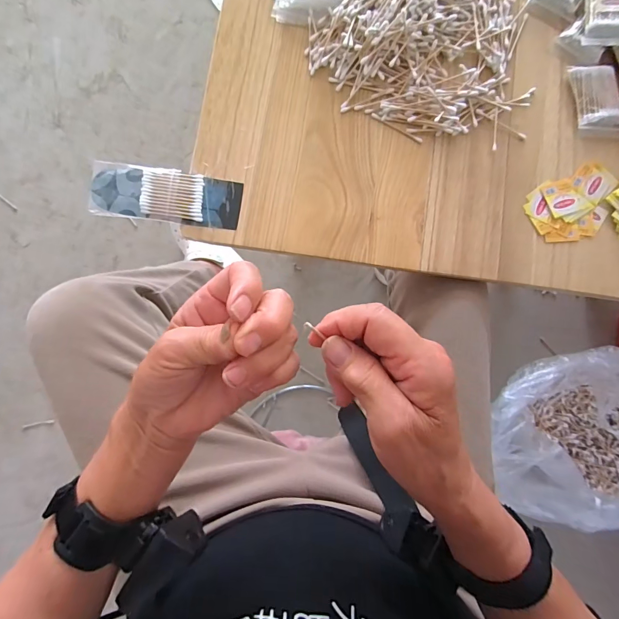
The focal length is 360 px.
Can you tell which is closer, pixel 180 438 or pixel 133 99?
pixel 180 438

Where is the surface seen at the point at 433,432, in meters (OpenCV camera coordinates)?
(0.066, 0.065, 0.195)

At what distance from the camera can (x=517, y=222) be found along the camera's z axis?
0.441 meters

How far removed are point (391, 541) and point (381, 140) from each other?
1.388ft

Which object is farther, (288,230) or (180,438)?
(288,230)

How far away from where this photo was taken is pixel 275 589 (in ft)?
1.022

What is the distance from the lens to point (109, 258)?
3.074 ft

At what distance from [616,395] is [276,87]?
908mm

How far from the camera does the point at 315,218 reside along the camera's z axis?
1.447 ft

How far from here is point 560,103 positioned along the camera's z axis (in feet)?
1.488

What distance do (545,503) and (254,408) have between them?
2.238 feet

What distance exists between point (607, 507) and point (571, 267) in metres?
0.617

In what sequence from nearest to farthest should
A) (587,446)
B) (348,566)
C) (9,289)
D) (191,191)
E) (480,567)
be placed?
(480,567)
(348,566)
(191,191)
(587,446)
(9,289)

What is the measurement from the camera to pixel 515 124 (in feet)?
1.491

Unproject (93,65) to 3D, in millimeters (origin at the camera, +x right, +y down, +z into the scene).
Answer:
(-592, -669, 985)

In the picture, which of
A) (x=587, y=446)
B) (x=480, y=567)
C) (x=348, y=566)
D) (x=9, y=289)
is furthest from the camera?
(x=9, y=289)

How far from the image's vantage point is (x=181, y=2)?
3.299 ft

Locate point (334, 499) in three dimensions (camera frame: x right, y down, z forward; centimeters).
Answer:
(2.6, 19.2, 37.4)

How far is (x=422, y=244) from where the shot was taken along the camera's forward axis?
0.440 metres

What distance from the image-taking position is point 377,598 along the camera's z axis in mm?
297

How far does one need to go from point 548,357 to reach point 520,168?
65.5cm

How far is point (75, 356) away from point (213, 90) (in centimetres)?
35.8

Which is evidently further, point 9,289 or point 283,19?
point 9,289
